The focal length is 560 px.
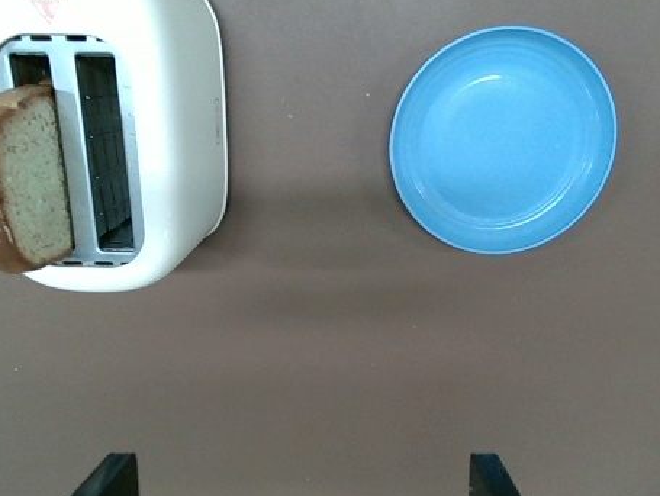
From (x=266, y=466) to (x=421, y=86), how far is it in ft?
1.439

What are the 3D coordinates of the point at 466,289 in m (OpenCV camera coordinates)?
(0.136, 0.041, 0.555)

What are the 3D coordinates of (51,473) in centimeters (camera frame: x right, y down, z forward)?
(-32.0, 25.9, 64.5)

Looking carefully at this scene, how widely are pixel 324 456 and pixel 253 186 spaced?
0.310m

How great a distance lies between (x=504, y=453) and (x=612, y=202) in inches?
11.56

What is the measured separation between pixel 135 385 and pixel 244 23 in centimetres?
38.5

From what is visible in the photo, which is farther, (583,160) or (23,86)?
(583,160)

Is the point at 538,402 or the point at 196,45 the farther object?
the point at 538,402

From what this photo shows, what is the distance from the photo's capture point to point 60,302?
578mm

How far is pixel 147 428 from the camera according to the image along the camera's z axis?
0.621 metres

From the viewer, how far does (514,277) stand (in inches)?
21.64

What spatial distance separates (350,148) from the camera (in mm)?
518

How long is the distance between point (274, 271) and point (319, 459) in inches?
8.88

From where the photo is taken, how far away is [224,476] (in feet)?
2.089

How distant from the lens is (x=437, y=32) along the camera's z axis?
485 millimetres

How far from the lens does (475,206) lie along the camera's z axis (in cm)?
52.2

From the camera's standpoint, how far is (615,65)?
487 millimetres

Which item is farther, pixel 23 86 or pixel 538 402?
pixel 538 402

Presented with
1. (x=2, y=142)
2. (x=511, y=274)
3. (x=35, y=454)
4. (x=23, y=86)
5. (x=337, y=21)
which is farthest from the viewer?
(x=35, y=454)

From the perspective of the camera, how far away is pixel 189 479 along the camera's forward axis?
64.0cm

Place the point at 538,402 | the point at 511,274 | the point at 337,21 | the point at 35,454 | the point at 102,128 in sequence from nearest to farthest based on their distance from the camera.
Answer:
the point at 102,128 → the point at 337,21 → the point at 511,274 → the point at 538,402 → the point at 35,454

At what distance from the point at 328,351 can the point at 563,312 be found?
0.241 m

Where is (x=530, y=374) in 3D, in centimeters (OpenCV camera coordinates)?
(21.0, 13.3, 58.1)
